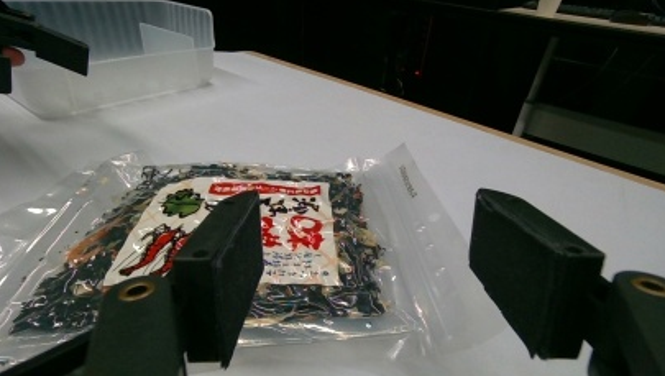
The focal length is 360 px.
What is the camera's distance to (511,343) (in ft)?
0.613

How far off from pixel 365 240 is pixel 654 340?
17.4cm

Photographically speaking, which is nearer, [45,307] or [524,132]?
[45,307]

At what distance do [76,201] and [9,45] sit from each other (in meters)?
0.127

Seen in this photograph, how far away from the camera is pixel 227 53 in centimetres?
65.5

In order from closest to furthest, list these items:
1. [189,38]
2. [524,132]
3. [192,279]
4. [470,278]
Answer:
[192,279]
[470,278]
[189,38]
[524,132]

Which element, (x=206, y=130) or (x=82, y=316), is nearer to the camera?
(x=82, y=316)

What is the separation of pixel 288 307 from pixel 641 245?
0.912 ft

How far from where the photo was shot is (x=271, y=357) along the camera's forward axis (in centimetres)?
16.9

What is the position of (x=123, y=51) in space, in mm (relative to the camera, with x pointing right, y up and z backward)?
(-300, 196, -513)

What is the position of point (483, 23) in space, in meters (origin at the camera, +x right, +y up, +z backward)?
(0.453, 0.492, -1.060)

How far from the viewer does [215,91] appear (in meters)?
0.479

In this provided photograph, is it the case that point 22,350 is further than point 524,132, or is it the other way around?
point 524,132

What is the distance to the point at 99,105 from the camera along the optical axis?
392 mm

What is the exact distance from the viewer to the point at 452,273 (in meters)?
0.224

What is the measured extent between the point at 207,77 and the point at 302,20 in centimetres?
128.4

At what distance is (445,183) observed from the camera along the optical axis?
326mm

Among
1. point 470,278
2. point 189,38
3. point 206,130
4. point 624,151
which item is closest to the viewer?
point 470,278

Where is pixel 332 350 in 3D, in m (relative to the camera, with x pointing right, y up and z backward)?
(0.000, -0.080, -0.174)

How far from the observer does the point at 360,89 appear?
1.806 feet

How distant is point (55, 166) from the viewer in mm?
290

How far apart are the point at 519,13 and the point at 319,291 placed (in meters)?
1.142

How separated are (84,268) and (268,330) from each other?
4.23 inches
